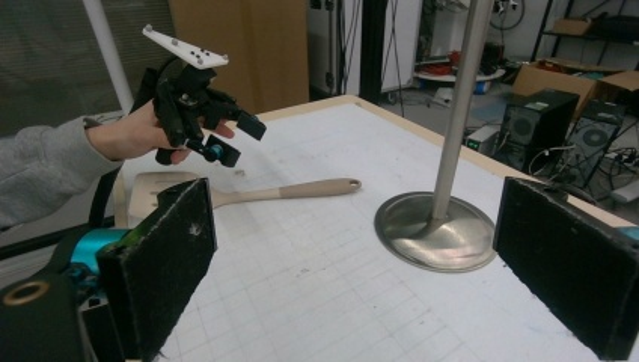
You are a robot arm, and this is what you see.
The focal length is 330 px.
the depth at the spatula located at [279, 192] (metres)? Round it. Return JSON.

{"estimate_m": 0.5}

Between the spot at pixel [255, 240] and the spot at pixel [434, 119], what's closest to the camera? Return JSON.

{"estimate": "spot at pixel [255, 240]"}

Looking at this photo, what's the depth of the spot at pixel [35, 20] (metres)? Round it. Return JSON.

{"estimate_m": 2.2}

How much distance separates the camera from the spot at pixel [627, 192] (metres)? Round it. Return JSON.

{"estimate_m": 1.4}

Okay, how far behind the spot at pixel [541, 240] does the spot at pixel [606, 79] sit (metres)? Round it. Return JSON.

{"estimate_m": 2.0}

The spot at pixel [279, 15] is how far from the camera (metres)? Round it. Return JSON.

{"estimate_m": 2.0}

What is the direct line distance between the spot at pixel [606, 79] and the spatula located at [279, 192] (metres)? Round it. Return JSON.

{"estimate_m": 2.6}

